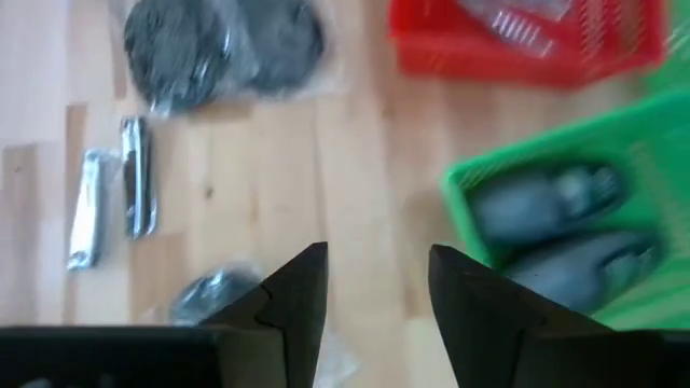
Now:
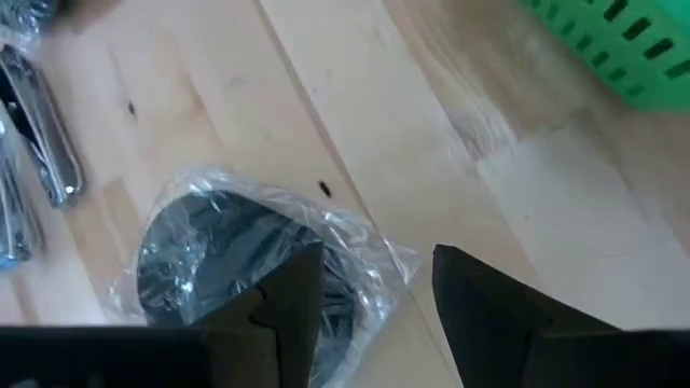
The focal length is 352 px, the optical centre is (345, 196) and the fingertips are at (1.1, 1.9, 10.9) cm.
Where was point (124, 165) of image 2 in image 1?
[189, 228]
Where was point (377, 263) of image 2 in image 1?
[333, 357]
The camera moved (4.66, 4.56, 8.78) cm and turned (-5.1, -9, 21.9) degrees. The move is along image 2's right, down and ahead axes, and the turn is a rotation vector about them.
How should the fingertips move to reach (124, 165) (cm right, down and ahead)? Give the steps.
Same point in image 1: (189, 228)
Lens distortion: small
With the camera's turn undone = (189, 228) rotated by (5.1, 9, -21.9) degrees = (267, 239)
Parallax in x = 267 - 124 = 143 px
Pixels from centre = 267 - 345 = -78 px
Depth = (focal length · move right - pixels from centre · move ahead) / parallax = (352 · 4.66 - (-78) · 8.78) / 143 = (1640.32 - (-684.84)) / 143 = 2325.16 / 143 = 16.3 cm
Right of the camera = (x - centre x) · depth / focal length = (124 - 345) · 16.3 / 352 = -10.2 cm
Down from the camera = (y - centre y) · depth / focal length = (165 - 196) · 16.3 / 352 = -1.4 cm
From the fingertips = (right, down, depth) - fingertips = (-10.2, -1.4, 16.3) - (1.1, 1.9, 10.9) = (-11.3, -3.3, 5.4) cm
Between the fingers? no
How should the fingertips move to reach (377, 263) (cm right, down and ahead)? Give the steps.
Same point in image 1: (333, 357)
Lens distortion: small
With the camera's turn undone = (333, 357) rotated by (5.1, 9, -21.9) degrees = (441, 307)
Parallax in x = 441 - 377 = 64 px
Pixels from centre = 441 - 345 = 96 px
Depth = (focal length · move right - pixels from centre · move ahead) / parallax = (352 · 4.66 - 96 · 8.78) / 64 = (1640.32 - 842.88) / 64 = 797.44 / 64 = 12.5 cm
Right of the camera = (x - centre x) · depth / focal length = (377 - 345) · 12.5 / 352 = 1.1 cm
Down from the camera = (y - centre y) · depth / focal length = (263 - 196) · 12.5 / 352 = 2.4 cm
From the fingertips = (right, down, depth) - fingertips = (1.1, 2.4, 12.5) - (1.1, 1.9, 10.9) = (0.0, 0.5, 1.6) cm
Between the fingers? maybe
